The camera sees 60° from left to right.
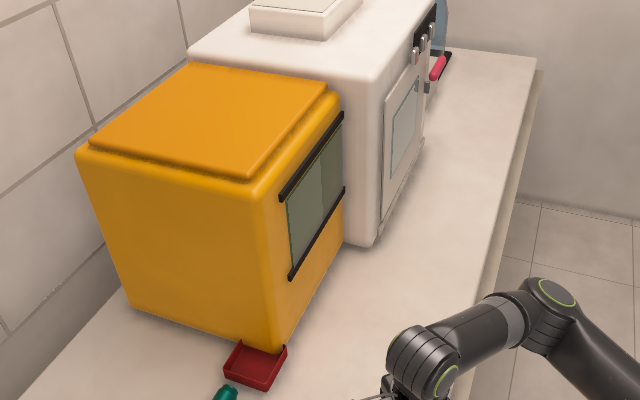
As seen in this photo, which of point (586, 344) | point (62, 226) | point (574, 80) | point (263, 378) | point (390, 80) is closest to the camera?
point (586, 344)

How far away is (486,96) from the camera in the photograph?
7.529ft

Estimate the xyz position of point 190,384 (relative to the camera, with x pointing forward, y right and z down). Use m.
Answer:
(1.299, -0.300, 0.428)

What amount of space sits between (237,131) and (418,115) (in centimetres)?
78.5

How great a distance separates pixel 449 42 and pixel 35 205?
2037mm

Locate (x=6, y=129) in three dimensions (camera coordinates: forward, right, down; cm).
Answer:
(139.2, -77.9, -17.5)

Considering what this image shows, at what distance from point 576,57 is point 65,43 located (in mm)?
2172

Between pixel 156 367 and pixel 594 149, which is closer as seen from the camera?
pixel 156 367

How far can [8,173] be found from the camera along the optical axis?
56.08 inches

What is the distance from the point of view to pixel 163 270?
1303 millimetres

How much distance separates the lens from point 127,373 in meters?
1.329

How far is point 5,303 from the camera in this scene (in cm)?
150.2

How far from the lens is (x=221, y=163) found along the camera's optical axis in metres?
1.080

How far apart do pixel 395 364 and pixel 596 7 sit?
7.648 ft

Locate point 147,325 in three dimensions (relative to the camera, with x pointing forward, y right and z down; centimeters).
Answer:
(143.9, -44.3, 32.2)

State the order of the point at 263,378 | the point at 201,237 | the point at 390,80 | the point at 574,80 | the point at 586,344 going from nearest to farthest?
1. the point at 586,344
2. the point at 201,237
3. the point at 263,378
4. the point at 390,80
5. the point at 574,80

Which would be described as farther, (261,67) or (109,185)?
(261,67)

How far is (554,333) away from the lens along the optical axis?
800 millimetres

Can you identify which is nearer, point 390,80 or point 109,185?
point 109,185

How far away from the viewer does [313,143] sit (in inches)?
48.81

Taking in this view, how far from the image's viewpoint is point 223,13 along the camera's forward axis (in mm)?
2182

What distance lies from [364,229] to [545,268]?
4.947ft

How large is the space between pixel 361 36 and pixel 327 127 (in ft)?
1.020
